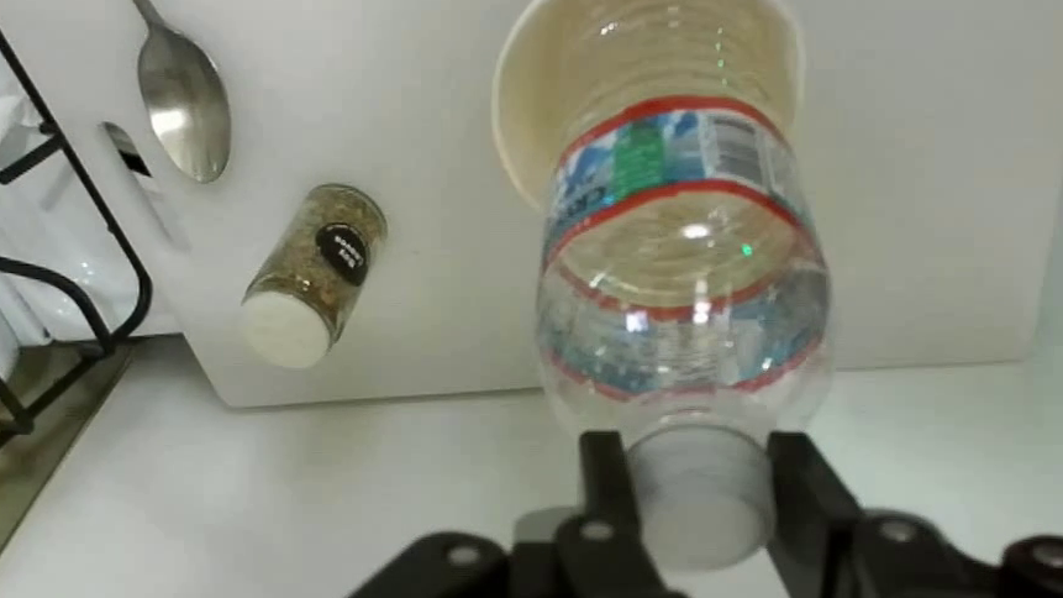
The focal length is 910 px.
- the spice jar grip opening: 4.0 cm
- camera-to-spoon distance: 39.5 cm
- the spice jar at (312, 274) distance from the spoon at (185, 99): 9.9 cm
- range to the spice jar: 38.1 cm
